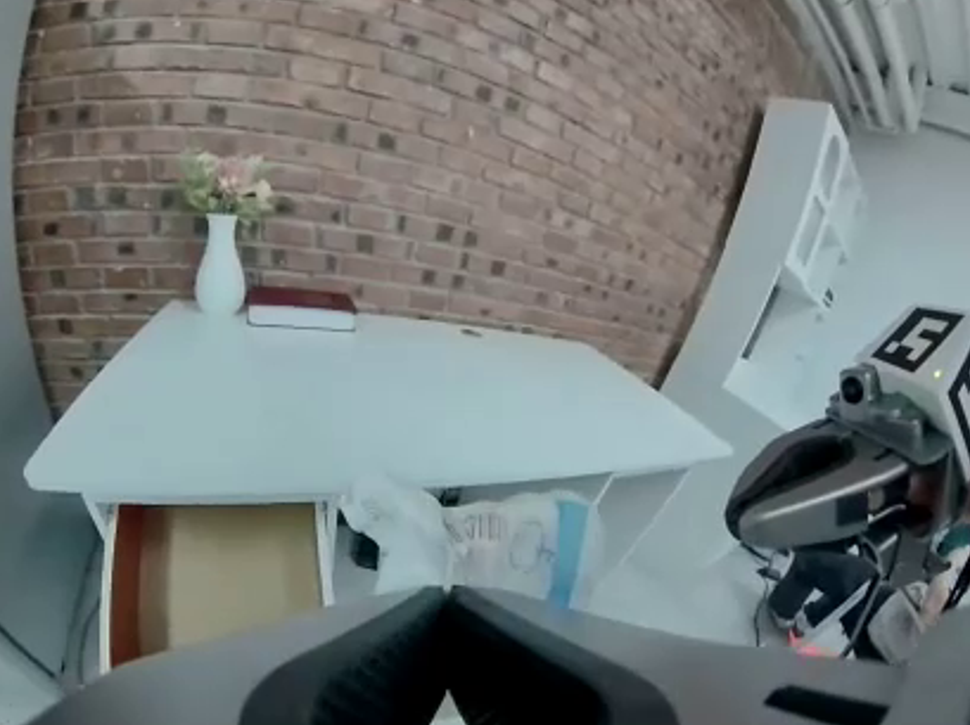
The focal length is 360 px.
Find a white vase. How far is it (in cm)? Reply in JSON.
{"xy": [221, 278], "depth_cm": 66.3}
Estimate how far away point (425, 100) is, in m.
0.69
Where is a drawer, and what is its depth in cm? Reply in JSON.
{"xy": [190, 576], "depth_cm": 47.2}
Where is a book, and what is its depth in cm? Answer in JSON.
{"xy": [269, 306], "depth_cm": 68.9}
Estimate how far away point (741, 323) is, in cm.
116.8
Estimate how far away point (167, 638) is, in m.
0.41
